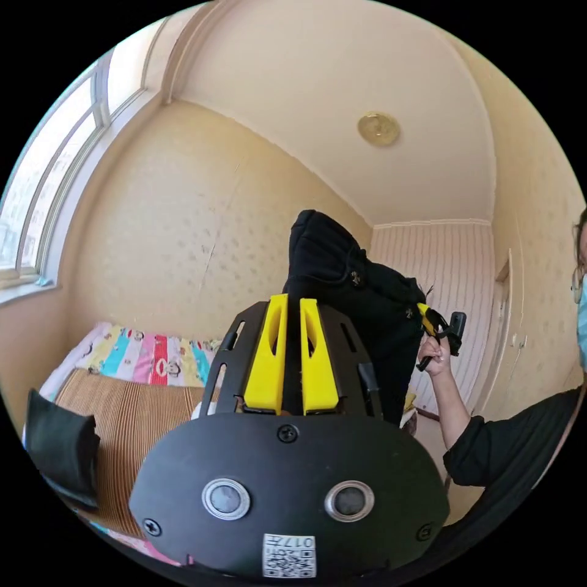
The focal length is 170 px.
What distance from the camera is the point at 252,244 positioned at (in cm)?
177.4

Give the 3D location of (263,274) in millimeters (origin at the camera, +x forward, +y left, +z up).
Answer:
(1875, 361, 289)

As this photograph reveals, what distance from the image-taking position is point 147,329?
1169mm

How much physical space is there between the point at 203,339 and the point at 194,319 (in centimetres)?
22.0

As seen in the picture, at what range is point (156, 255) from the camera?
3.959 feet

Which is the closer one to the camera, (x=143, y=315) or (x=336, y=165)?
(x=143, y=315)

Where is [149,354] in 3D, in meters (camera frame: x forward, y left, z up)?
(0.912, 1.032, -0.378)

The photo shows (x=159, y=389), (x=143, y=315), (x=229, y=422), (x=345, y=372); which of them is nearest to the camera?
(x=229, y=422)

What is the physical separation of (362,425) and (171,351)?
147.7 centimetres

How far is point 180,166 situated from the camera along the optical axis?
118.4cm

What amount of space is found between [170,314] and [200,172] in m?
1.472

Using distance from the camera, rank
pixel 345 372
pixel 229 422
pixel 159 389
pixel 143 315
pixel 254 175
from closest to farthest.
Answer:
pixel 229 422, pixel 345 372, pixel 159 389, pixel 143 315, pixel 254 175

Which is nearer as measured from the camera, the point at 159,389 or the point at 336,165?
the point at 159,389

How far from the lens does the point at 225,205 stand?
1555 millimetres

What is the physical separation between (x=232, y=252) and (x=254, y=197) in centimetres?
70.2

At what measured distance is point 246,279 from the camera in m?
1.762

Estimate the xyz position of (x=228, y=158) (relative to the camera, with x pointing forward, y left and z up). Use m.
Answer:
(1.485, 0.774, 1.628)

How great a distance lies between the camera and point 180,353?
3.699ft

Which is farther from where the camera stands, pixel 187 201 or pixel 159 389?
pixel 187 201

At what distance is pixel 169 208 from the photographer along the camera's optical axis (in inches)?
48.08

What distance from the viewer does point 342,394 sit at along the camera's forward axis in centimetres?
6.4

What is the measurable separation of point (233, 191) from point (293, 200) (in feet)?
2.642

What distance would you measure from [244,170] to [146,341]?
2.003 metres
